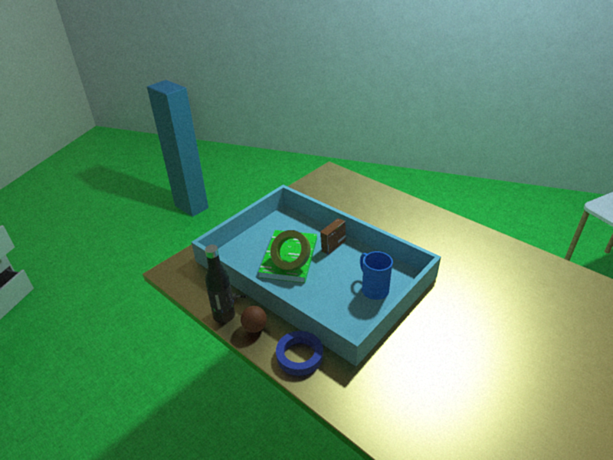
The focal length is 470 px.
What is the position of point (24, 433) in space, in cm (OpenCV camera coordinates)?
(-117.2, 84.5, 196.3)

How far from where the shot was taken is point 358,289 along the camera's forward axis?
1.324 metres

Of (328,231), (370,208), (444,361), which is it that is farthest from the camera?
(370,208)

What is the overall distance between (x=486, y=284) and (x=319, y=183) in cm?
71.4

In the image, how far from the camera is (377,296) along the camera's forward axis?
1.282m

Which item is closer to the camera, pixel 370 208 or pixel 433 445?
pixel 433 445

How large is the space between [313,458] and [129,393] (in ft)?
2.840

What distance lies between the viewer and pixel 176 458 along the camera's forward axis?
186.4 centimetres

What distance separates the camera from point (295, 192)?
1.592 m

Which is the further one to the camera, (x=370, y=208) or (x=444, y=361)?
(x=370, y=208)

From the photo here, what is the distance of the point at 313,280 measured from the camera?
1.355 m

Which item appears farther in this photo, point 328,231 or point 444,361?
point 328,231

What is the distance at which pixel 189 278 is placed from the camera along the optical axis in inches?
54.32

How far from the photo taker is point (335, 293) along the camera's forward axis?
1.315 metres

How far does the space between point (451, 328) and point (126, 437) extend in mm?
1455

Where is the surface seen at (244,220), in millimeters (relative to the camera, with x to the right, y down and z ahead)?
(-201, -31, 1523)

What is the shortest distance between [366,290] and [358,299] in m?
0.035

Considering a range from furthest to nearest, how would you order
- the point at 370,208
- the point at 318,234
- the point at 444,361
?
1. the point at 370,208
2. the point at 318,234
3. the point at 444,361

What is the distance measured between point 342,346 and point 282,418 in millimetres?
1022

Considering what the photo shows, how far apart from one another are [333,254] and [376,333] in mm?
355

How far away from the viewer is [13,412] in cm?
203.9

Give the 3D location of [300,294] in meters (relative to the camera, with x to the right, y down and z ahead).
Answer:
(-0.016, 0.178, 1.316)

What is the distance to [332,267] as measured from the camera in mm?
1397
